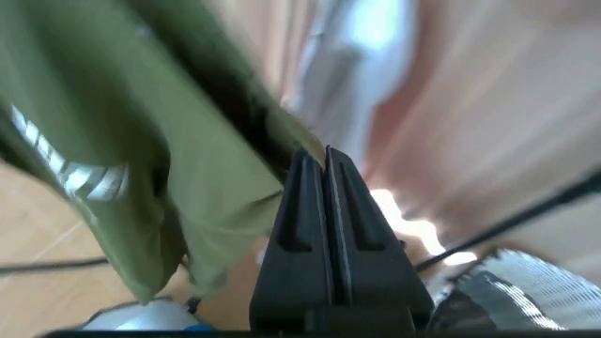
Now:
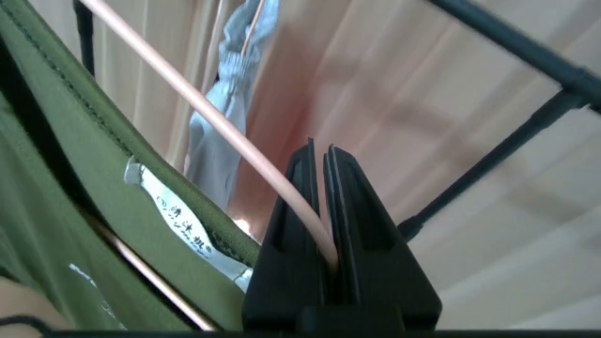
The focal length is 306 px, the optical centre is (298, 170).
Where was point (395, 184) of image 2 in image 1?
[563, 110]
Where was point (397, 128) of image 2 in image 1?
[587, 24]
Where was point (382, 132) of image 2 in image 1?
[555, 36]
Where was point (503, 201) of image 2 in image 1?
out of view
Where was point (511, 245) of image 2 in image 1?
out of view
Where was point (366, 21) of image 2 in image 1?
out of view
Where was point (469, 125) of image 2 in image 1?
out of view
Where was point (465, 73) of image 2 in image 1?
out of view
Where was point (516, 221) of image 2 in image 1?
out of view
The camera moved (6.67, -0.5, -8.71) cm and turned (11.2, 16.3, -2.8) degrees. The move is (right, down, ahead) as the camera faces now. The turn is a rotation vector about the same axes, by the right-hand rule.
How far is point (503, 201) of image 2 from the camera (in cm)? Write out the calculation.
Same point in image 1: out of view, so can't triangulate
Depth by eye ~ 66.2 cm
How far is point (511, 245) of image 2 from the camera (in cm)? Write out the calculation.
Same point in image 1: out of view, so can't triangulate
Depth by eye ~ 72.8 cm
